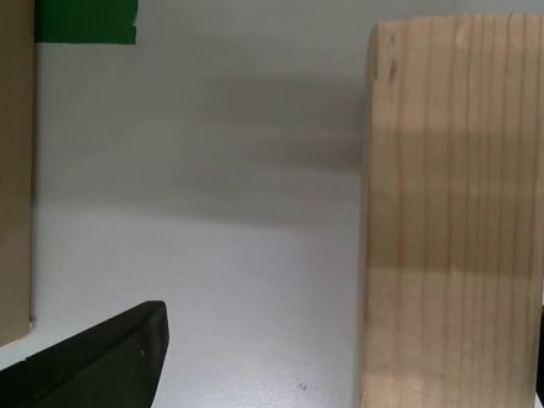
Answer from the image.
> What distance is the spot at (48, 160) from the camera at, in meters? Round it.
0.20 m
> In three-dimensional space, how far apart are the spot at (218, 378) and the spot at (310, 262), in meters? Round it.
0.06 m
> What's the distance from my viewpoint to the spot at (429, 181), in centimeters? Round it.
10 cm
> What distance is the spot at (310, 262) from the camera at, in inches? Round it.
7 in
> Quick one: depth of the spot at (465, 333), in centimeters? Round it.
9 cm
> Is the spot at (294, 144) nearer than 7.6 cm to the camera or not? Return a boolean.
false
